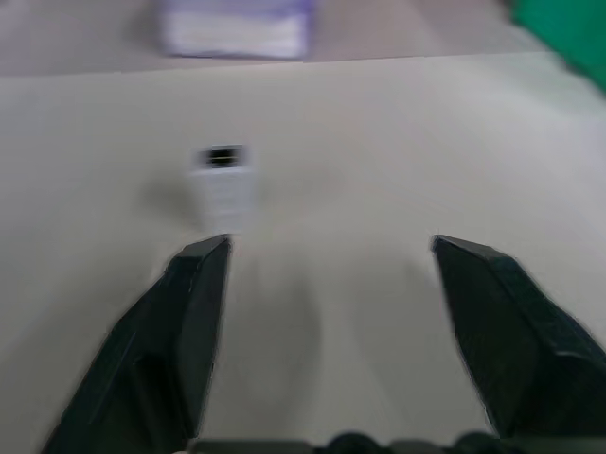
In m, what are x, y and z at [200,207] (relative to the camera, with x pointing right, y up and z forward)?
(-0.041, 0.009, 0.152)

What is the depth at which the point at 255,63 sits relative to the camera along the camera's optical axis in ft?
0.831

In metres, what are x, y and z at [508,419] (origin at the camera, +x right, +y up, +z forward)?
(0.039, -0.035, 0.068)

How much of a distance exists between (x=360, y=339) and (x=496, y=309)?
5.4cm

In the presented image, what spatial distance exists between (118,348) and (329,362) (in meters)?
0.069

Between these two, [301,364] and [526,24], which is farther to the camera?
[526,24]

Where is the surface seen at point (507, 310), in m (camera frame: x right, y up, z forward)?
(0.038, -0.015, 0.068)

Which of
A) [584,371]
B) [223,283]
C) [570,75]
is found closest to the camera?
[584,371]

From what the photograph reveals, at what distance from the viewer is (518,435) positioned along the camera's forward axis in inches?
2.62

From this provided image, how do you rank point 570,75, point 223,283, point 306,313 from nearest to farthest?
point 223,283 < point 306,313 < point 570,75

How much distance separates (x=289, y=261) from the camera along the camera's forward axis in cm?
13.7

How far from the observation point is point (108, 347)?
0.062 metres

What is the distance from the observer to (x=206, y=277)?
7.9cm

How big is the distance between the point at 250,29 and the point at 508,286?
0.228 m

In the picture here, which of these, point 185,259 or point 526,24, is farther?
point 526,24

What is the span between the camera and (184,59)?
0.259m

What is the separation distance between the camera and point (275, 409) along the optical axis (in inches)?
4.09

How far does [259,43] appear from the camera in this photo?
9.48 inches

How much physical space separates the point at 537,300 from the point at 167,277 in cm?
6.9

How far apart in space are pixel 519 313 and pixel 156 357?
63 millimetres

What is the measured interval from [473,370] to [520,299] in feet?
0.068

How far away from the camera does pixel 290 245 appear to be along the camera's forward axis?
0.465 feet

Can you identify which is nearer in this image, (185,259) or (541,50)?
(185,259)
